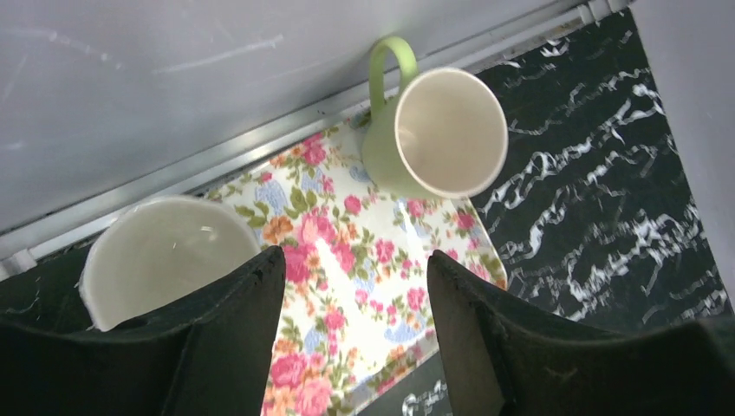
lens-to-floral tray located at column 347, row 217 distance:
32.0 centimetres.
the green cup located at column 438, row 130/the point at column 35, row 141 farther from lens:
The green cup located at column 438, row 130.
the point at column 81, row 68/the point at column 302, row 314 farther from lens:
The point at column 302, row 314.
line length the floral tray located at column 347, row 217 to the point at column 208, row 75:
17.1 centimetres.
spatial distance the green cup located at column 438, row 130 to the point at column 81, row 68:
23.2 centimetres.
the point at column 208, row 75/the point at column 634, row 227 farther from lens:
The point at column 634, row 227.
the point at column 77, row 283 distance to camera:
26.6 centimetres.
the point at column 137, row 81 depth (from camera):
15.0 centimetres.
